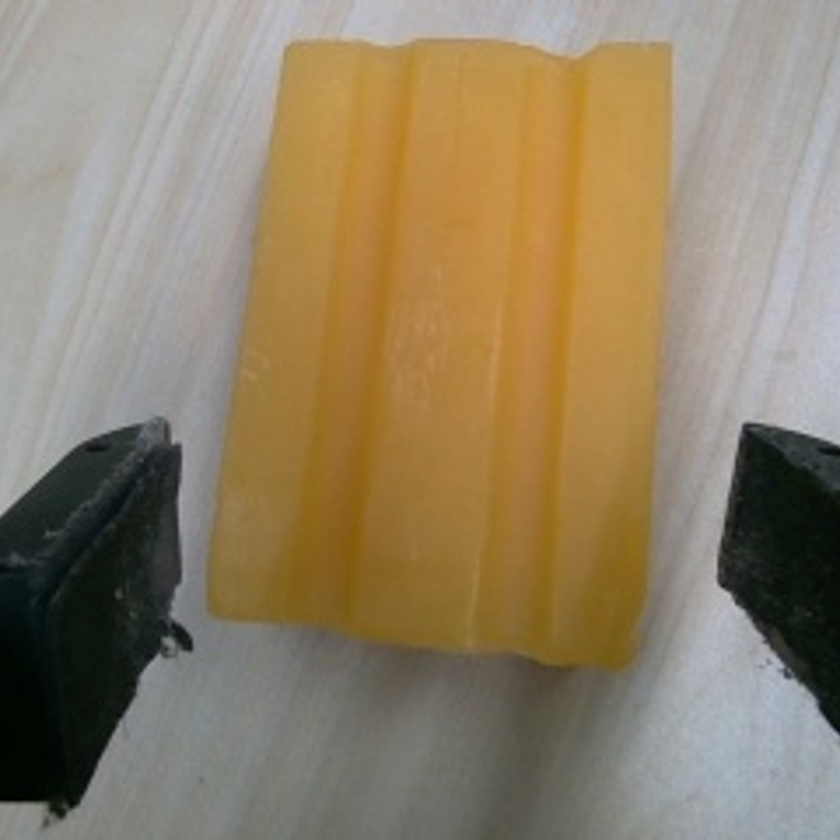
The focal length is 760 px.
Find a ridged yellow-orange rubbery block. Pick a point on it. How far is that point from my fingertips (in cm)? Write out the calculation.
Where the fingertips would meet: pixel (450, 470), depth ≈ 11.4 cm
Ridged yellow-orange rubbery block: pixel (449, 334), depth ≈ 12.6 cm
Forward = object depth - fingertip depth = 12.6 - 11.4 = 1.2 cm
Right of the fingertips ≈ 0.1 cm
Down from the fingertips ≈ -2.2 cm
Distance = sqrt(forward^2 + right^2 + down^2) = sqrt(1.2^2 + 0.1^2 + (-2.2)^2) = 2.5 cm
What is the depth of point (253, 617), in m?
0.124
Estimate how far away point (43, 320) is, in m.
0.171
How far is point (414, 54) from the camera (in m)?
0.137
